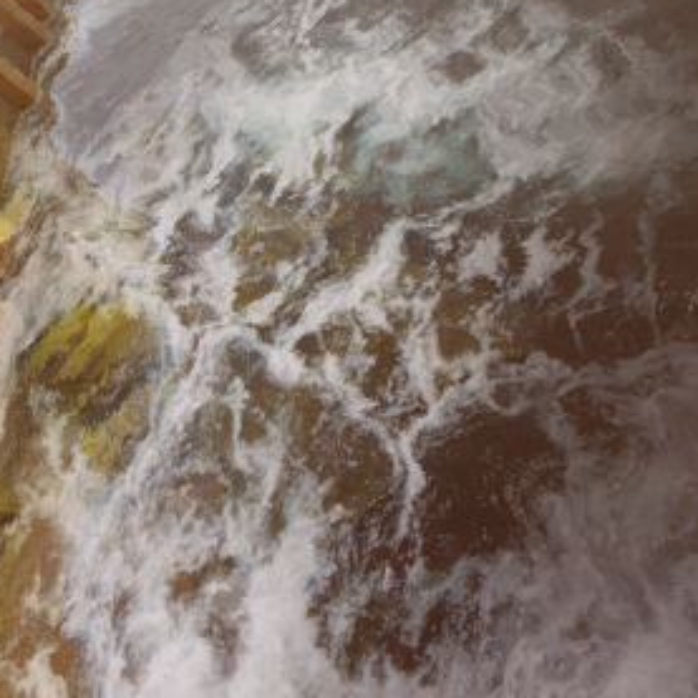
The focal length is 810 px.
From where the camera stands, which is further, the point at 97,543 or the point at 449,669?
the point at 97,543

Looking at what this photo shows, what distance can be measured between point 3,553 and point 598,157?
726 centimetres

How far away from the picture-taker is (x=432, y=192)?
7760 millimetres

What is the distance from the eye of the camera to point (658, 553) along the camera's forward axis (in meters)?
5.14

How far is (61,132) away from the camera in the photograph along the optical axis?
49.4 ft

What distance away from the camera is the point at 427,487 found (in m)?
6.20

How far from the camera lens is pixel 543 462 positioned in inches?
232

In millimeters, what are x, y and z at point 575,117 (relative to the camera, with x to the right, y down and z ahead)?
(1875, -1931, 7313)

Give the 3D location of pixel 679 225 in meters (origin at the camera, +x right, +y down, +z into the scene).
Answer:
(2.36, -0.86, 6.29)

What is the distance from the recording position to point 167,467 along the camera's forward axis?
7.72 metres

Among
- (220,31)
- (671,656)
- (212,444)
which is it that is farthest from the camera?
(220,31)

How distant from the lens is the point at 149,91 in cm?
1389

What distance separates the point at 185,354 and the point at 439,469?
357 centimetres

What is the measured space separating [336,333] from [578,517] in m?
2.75

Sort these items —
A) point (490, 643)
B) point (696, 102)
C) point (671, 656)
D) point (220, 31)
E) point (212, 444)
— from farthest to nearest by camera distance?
point (220, 31) → point (212, 444) → point (696, 102) → point (490, 643) → point (671, 656)

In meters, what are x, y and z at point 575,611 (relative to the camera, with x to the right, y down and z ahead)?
(1.42, 1.69, 5.21)

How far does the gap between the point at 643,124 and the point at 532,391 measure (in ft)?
8.01

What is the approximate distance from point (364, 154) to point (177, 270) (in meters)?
2.72

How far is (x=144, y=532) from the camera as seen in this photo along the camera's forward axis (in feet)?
24.7

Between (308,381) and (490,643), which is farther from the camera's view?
(308,381)

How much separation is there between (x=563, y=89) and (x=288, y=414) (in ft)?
12.3

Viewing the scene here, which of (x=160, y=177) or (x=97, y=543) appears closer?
(x=97, y=543)

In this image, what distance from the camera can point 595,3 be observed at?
7937 millimetres
